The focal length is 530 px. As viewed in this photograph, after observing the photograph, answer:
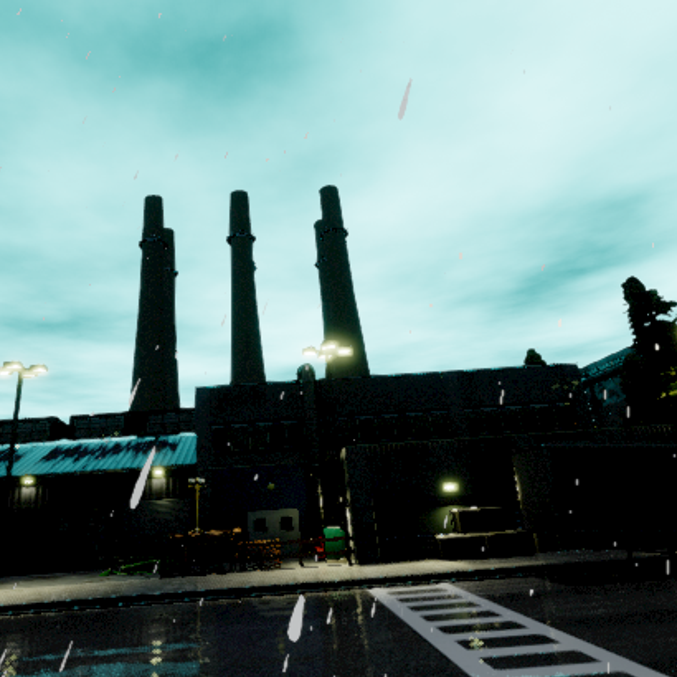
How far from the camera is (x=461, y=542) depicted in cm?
2444

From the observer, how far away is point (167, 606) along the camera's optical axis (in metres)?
18.2

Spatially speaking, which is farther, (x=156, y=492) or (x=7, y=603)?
(x=156, y=492)

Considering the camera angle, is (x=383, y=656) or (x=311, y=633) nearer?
(x=383, y=656)

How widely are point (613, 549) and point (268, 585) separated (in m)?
15.0

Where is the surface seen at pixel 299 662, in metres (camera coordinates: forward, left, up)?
(11.07, 0.89, -6.33)

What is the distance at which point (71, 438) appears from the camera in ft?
136

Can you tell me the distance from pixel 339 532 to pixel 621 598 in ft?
47.8

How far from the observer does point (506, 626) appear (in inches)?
528

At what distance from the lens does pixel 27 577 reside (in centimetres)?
2936

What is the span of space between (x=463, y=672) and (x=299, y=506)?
76.7 ft

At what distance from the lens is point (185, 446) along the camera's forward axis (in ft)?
122

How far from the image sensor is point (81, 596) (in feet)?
63.8

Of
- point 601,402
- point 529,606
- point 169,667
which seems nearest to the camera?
point 169,667

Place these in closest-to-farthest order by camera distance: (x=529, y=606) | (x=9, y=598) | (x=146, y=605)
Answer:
(x=529, y=606)
(x=146, y=605)
(x=9, y=598)

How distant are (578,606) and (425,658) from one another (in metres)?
6.08

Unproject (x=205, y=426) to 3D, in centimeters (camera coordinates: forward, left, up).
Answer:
(3296, 857, -555)

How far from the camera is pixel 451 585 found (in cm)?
1972

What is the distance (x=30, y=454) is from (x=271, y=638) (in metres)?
30.6

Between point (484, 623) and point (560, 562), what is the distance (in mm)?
9594

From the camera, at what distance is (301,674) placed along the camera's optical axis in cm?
1033

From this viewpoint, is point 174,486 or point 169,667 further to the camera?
point 174,486

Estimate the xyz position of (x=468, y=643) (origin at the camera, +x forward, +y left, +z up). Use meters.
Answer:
(12.10, -2.51, -6.23)
